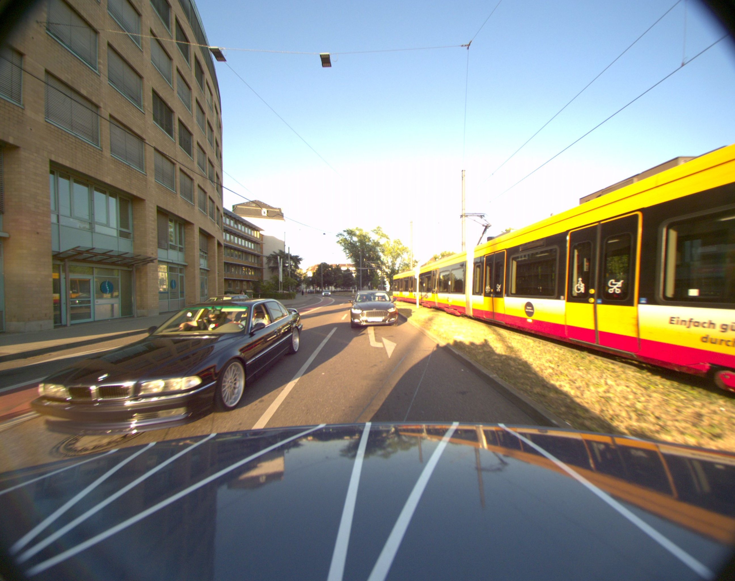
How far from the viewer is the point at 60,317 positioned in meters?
11.2

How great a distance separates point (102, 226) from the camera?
13075 millimetres

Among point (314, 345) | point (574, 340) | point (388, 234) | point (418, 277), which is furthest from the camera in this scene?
point (388, 234)

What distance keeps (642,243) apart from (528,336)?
3.69 metres

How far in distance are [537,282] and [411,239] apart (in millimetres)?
27509

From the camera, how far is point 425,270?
19.8 metres

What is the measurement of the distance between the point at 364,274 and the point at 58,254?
67.9 metres

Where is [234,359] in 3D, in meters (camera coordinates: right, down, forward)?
(-1.85, 0.90, 3.54)

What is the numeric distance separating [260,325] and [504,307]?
7.25 metres

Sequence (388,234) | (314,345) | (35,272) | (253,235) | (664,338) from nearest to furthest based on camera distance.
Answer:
(664,338), (314,345), (35,272), (253,235), (388,234)

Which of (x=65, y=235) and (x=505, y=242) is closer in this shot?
(x=505, y=242)

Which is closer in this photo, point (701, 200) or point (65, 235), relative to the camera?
point (701, 200)

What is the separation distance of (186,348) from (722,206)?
7.28 m

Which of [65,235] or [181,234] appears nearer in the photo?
[65,235]

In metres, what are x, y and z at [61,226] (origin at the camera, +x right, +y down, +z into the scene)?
(-13.77, -3.00, 11.57)

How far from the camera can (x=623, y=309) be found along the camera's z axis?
434 cm

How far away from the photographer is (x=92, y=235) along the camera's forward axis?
12529mm

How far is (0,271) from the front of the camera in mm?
9397

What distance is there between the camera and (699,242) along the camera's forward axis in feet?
15.5

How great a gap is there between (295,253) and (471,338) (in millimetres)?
65174

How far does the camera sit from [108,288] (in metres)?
13.4

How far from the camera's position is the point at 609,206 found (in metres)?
4.73

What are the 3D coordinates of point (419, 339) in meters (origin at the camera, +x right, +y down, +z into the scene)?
(1.58, 1.44, 8.04)
